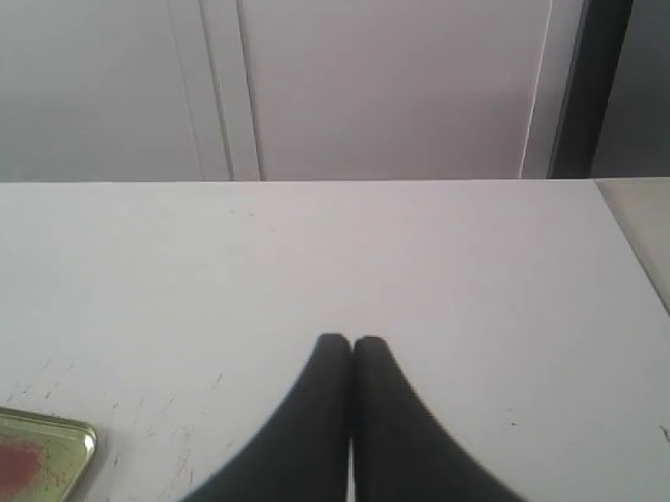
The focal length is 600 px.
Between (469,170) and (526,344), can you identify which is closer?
(526,344)

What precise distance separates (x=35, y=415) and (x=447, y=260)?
1.252 feet

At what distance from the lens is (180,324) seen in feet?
1.813

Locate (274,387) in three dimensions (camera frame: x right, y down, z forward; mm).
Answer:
(-49, 111, 496)

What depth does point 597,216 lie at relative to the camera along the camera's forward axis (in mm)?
638

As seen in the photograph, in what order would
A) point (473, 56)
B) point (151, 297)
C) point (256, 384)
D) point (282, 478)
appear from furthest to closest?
point (473, 56) → point (151, 297) → point (256, 384) → point (282, 478)

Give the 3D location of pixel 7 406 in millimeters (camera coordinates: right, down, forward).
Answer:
(-260, 124, 496)

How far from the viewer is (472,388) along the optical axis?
483mm

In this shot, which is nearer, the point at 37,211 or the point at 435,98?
the point at 37,211

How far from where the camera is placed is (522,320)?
1.750 ft

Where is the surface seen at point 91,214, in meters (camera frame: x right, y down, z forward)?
(-0.275, -0.042, 0.687)

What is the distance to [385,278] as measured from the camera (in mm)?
584

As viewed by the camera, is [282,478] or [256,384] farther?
[256,384]

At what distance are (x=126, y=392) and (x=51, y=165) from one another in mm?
608

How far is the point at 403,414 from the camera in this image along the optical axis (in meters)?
0.085

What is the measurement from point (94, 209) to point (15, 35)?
1.110ft

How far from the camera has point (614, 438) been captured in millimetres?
445

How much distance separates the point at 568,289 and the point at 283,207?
314 mm

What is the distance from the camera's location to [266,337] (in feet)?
1.758

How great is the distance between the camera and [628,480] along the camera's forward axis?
1.378 feet

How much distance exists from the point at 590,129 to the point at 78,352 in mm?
730

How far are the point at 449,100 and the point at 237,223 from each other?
0.387 m

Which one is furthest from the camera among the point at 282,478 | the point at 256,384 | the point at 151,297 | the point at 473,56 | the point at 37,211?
the point at 473,56
